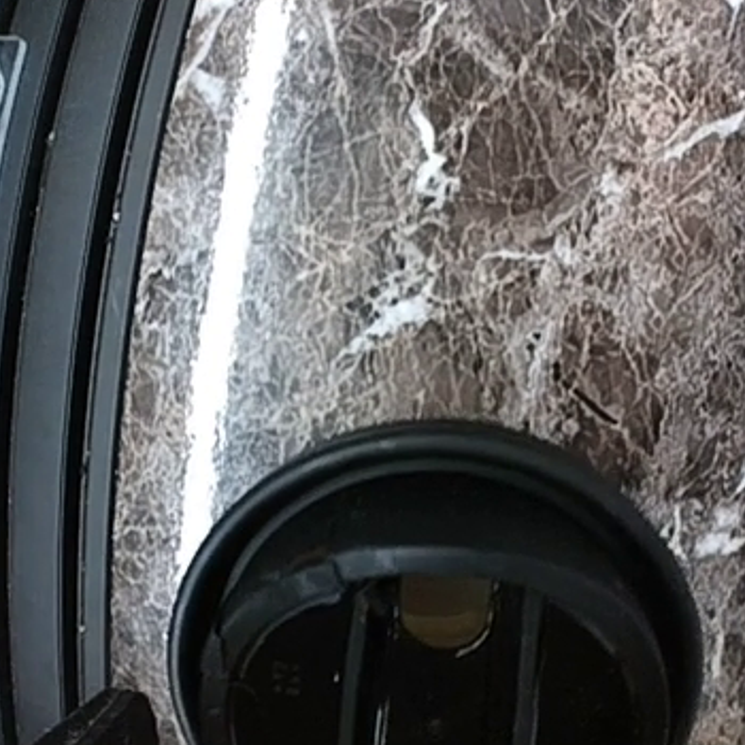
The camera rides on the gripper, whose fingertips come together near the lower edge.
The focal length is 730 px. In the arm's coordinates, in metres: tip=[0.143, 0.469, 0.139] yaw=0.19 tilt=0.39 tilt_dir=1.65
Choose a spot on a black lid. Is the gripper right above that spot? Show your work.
Black lid: pixel (437, 635)
Going straight down, the gripper lands at: (453, 719)
Gap right in the picture ≈ -0.002 m
Gap up in the picture ≈ 0.015 m
Picture right, in the arm's axes = (cos(yaw), sin(yaw)) = (cos(0.19), sin(0.19)) = (0.982, 0.189)
Picture up, in the arm's axes = (-sin(yaw), cos(yaw)) = (-0.189, 0.982)
Move = gap right · picture right + gap up · picture up = -0.002 · (0.982, 0.189) + 0.015 · (-0.189, 0.982) = (-0.005, 0.014) m
Target = tip + move = (0.143, 0.469) + (-0.005, 0.014) = (0.138, 0.483) m
Length of the move = √((-0.005)² + 0.014²) = 0.015 m
Lined up (within 0.02 m)? 0.015 < 0.02, so yes
